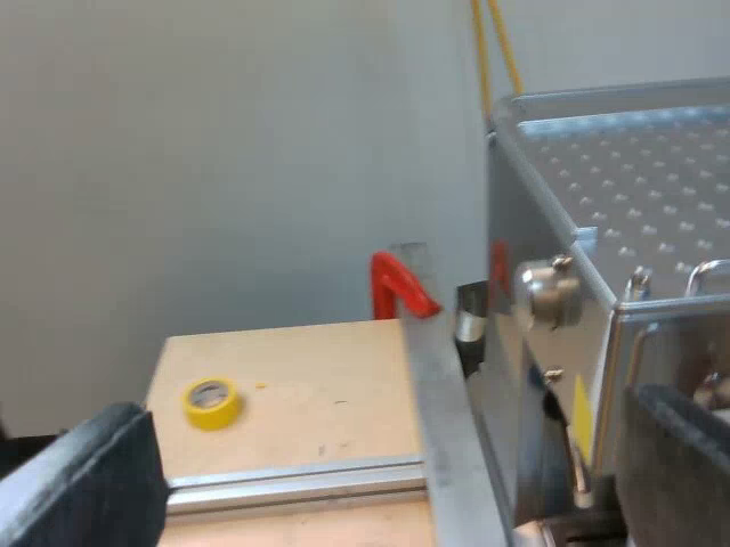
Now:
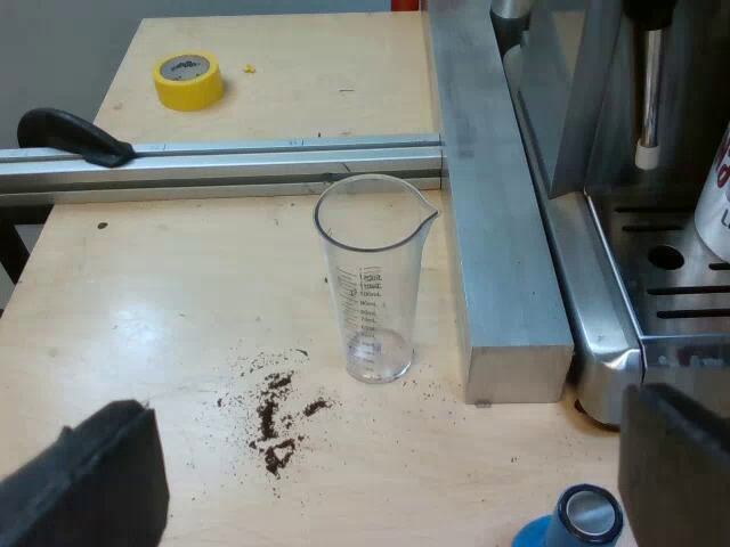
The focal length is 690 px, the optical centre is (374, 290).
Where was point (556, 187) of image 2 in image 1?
[517, 518]
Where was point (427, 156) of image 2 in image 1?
[412, 477]
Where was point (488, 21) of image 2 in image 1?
[452, 346]
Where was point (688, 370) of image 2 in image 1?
out of view
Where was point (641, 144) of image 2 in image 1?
[577, 490]
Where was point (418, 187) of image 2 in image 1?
[406, 501]
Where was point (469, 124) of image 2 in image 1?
[444, 452]
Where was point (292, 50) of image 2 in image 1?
[294, 363]
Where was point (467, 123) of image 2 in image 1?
[442, 450]
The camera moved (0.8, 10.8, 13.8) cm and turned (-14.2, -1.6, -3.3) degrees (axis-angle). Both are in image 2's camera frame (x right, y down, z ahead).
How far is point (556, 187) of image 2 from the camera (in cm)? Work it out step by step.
Same point in image 1: (517, 518)
Lens distortion: small
Without the rotation = (517, 518) rotated by (14.2, 1.6, 3.3) degrees = (522, 348)
Parallax in y = 348 - 187 = 161 px
Pixels from centre = 348 - 290 = 58 px
Depth = (focal length * move down - pixels from centre * move ahead) / parallax = (690 * 10.8 - 58 * 13.8) / 161 = (7452 - 800.4) / 161 = 6651.6 / 161 = 41.3 cm
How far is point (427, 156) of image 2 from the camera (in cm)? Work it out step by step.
Same point in image 1: (412, 477)
Lens distortion: small
Without the rotation = (412, 477) rotated by (14.2, 1.6, 3.3) degrees = (424, 304)
Parallax in y = 304 - 156 = 148 px
Pixels from centre = 304 - 290 = 14 px
Depth = (focal length * move down - pixels from centre * move ahead) / parallax = (690 * 10.8 - 14 * 13.8) / 148 = (7452 - 193.2) / 148 = 7258.8 / 148 = 49.0 cm
